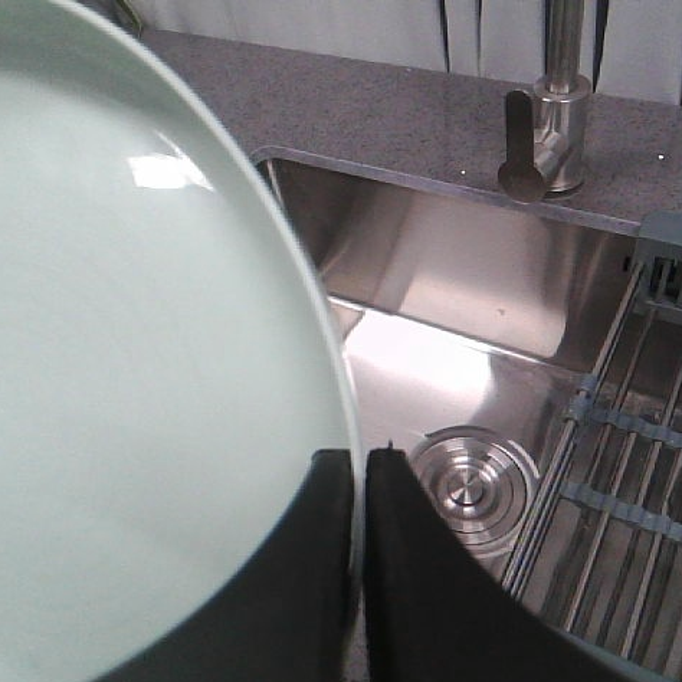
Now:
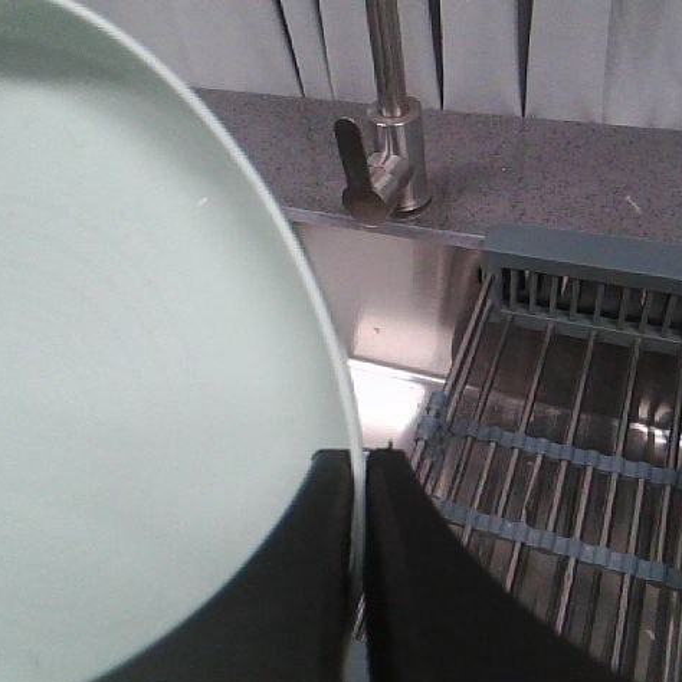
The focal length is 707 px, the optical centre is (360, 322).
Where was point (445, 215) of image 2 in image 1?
[597, 199]
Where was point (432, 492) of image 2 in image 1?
[568, 476]
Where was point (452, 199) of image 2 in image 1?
[605, 183]
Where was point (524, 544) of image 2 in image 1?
[665, 537]
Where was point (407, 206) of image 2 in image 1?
[558, 186]
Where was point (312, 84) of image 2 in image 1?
[460, 59]
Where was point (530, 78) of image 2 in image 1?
out of view
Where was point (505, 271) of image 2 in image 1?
[658, 261]
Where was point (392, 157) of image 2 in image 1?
[552, 134]
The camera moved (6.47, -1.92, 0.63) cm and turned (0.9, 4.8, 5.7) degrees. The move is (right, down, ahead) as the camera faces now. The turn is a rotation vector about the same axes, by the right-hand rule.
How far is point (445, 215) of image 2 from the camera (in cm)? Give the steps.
Match in image 1: (597, 199)
Lens distortion: small
Corrected for the turn = (597, 199) rotated by (-0.9, -4.8, -5.7) degrees = (520, 194)
Disparity in x = 520 - 445 = 75 px
Pixels from centre = 520 - 360 = 160 px
Depth = (focal length * move right - pixels from centre * move ahead) / disparity = (707 * 6.47 - 160 * 0.63) / 75 = (4574.29 - 100.8) / 75 = 4473.49 / 75 = 59.6 cm
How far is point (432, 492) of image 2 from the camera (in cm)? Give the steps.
Match in image 1: (568, 476)
Lens distortion: small
Corrected for the turn = (568, 476) rotated by (-0.9, -4.8, -5.7) degrees = (520, 466)
Disparity in x = 520 - 432 = 88 px
Pixels from centre = 520 - 360 = 160 px
Depth = (focal length * move right - pixels from centre * move ahead) / disparity = (707 * 6.47 - 160 * 0.63) / 88 = (4574.29 - 100.8) / 88 = 4473.49 / 88 = 50.8 cm
